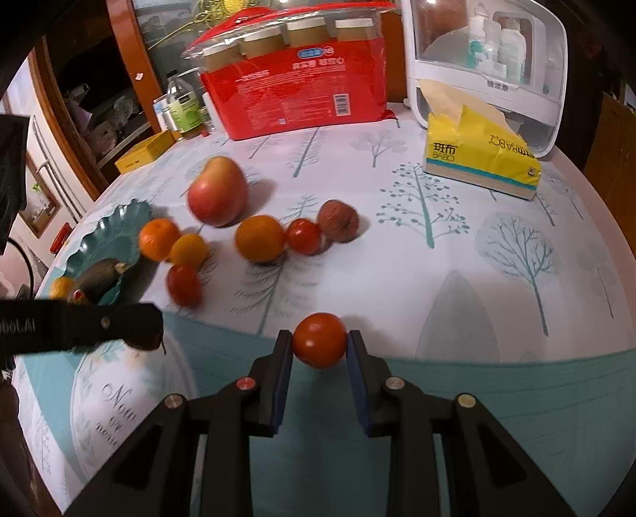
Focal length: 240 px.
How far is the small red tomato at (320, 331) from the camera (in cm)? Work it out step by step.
Physical size: about 2.8 cm
Endpoints: (315, 368), (323, 312)
Size in the image = sqrt((323 - 315)^2 + (368 - 312)^2) = 57 px
Distance from the camera = focal length * physical size / size in the image = 240 * 2.8 / 57 = 11.8 cm
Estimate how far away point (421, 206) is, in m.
0.20
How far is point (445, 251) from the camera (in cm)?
17.1
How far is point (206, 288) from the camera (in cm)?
18.8
